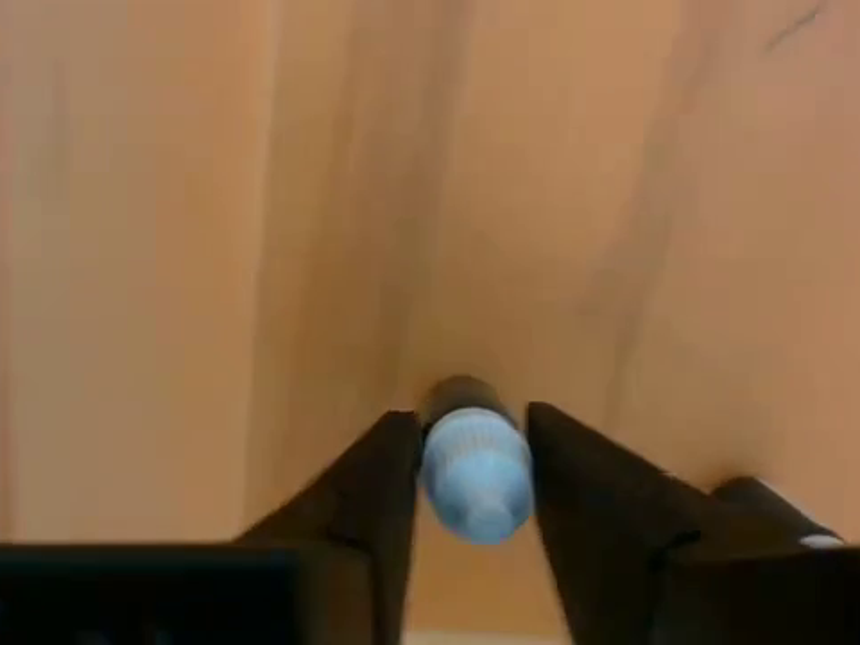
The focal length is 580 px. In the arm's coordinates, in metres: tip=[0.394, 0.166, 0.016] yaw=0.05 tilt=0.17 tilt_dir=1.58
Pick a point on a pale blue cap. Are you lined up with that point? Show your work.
Pale blue cap: at (479, 470)
Spot straight below the gripper: (474, 423)
Gap right in the picture ~ -0.002 m
Gap up in the picture ~ 0.002 m
Picture right, in the arm's axes = (cos(yaw), sin(yaw)) = (cos(0.05), sin(0.05)) = (0.999, 0.050)
Picture up, in the arm's axes = (-sin(yaw), cos(yaw)) = (-0.050, 0.999)
Move = gap right * picture right + gap up * picture up = -0.002 * (0.999, 0.050) + 0.002 * (-0.050, 0.999) = (-0.002, 0.002) m
Goal = tip + move = (0.394, 0.166) + (-0.002, 0.002) = (0.392, 0.168) m
Distance to move = sqrt((-0.002)**2 + 0.002**2) = 0.003 m
Lined up (within 0.02 m)? 0.003 < 0.02, so yes
